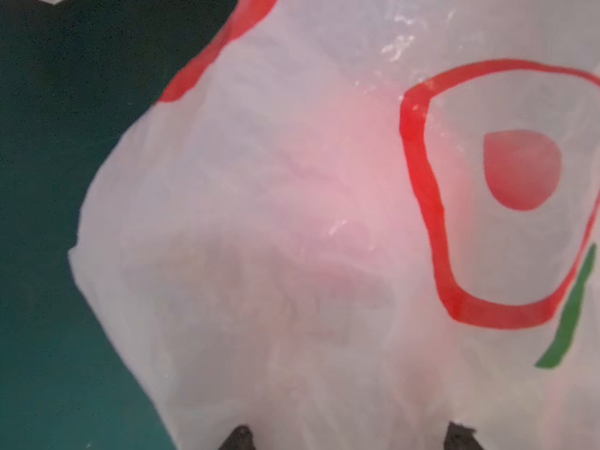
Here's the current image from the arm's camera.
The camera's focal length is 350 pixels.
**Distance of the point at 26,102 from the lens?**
Around 17.3 cm.

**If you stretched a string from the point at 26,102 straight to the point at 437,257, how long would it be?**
Around 19.4 cm.

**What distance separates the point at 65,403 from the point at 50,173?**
Around 9.4 cm.

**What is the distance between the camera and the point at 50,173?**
Around 17.2 cm.

